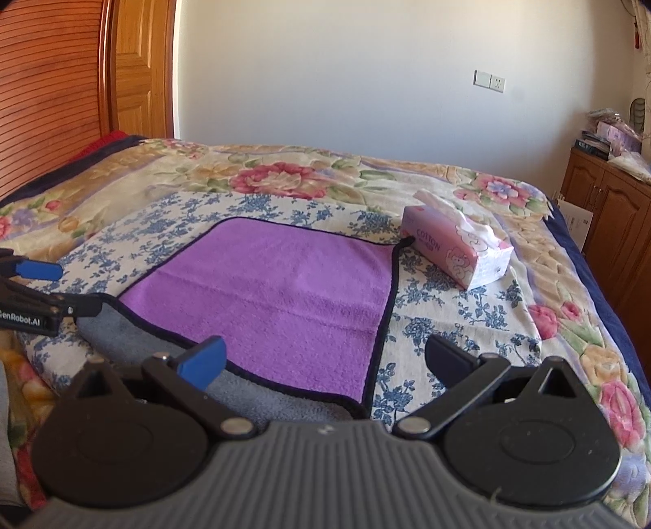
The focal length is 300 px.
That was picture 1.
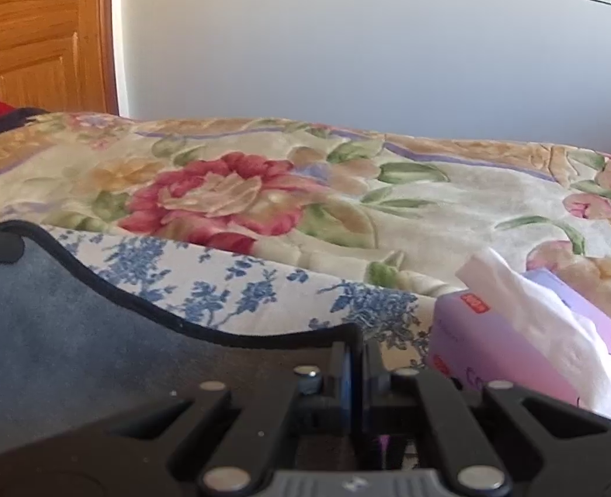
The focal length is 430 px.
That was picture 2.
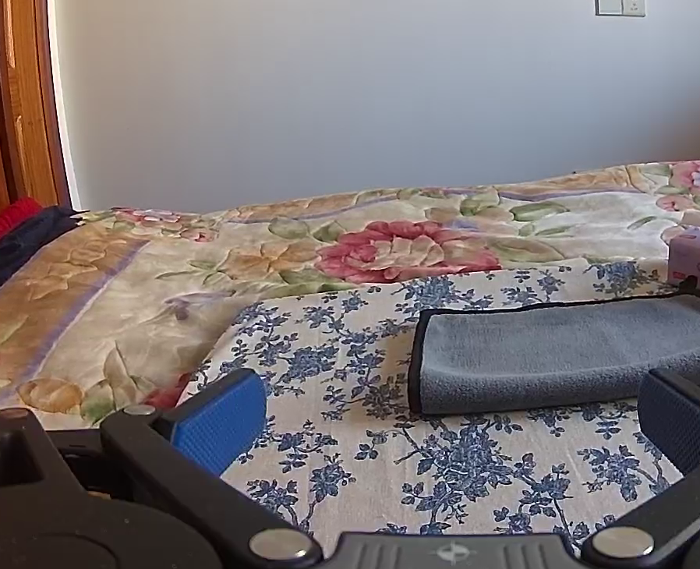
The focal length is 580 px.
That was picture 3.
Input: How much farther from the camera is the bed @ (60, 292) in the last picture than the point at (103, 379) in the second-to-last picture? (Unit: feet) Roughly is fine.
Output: 2 feet
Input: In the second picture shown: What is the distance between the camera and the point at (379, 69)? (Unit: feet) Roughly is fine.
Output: 4 feet
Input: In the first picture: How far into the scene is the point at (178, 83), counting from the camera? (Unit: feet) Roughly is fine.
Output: 5 feet
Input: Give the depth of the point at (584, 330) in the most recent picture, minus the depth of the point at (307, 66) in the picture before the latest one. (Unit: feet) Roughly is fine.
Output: -3 feet
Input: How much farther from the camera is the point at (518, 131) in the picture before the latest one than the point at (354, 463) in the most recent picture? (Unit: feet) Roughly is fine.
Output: 3 feet
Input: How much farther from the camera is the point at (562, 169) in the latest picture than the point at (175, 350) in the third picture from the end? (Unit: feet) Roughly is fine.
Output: 5 feet
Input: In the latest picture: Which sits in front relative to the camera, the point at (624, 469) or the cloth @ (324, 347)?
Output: the point at (624, 469)
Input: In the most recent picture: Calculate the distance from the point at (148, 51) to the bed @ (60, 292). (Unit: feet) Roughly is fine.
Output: 4 feet
